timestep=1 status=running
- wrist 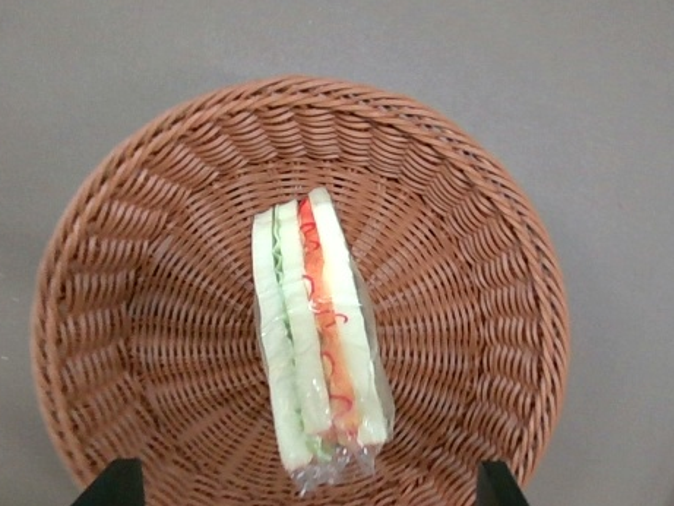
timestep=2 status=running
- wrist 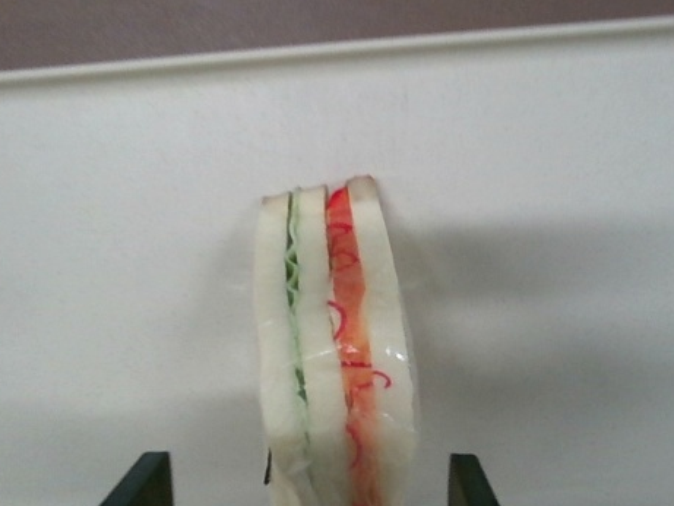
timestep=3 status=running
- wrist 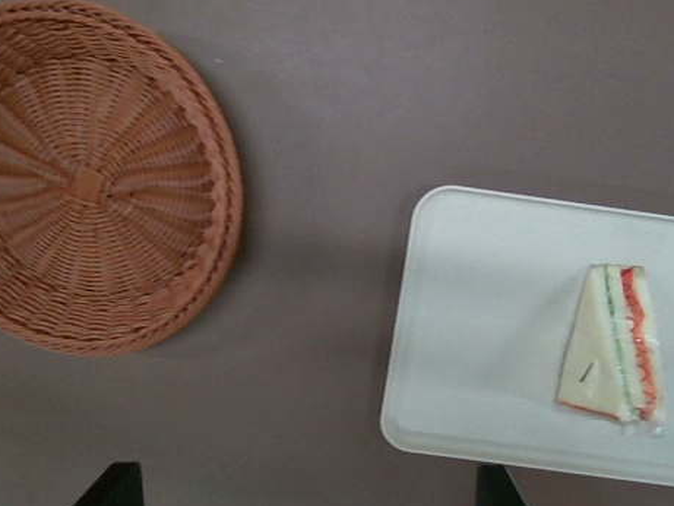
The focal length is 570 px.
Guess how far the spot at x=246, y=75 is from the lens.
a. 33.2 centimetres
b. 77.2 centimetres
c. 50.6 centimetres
c
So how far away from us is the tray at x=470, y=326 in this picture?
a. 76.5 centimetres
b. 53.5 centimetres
b
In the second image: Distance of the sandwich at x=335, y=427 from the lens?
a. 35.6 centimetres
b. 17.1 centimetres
b
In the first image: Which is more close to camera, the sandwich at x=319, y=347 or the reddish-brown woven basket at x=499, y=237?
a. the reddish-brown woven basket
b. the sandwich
b
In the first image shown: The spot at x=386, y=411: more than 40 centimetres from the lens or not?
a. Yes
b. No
b
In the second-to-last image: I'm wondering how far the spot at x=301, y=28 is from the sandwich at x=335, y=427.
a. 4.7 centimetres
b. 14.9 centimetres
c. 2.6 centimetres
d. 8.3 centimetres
b
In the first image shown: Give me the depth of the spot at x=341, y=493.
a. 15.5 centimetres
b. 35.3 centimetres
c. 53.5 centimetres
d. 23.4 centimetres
b
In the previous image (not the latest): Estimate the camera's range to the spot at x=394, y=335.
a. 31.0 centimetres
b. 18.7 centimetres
b
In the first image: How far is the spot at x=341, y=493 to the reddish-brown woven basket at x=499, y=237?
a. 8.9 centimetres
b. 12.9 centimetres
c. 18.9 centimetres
c
